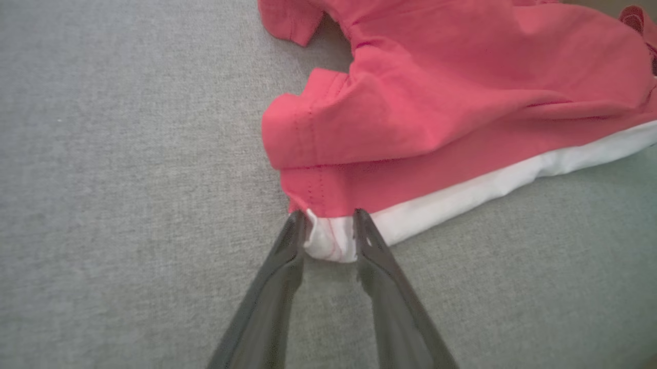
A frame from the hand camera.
Under 200 millimeters from the camera, the garment at (436,102)?
=> yes
i need the depth for point (217,219)
=> 102 millimeters
Need depth of point (198,259) from the camera.
=> 95 millimeters
What's the distance from my viewpoint to point (117,243)?
=> 91 millimeters
Work out how far the garment at (436,102) is from point (97,281).
=> 150 millimeters
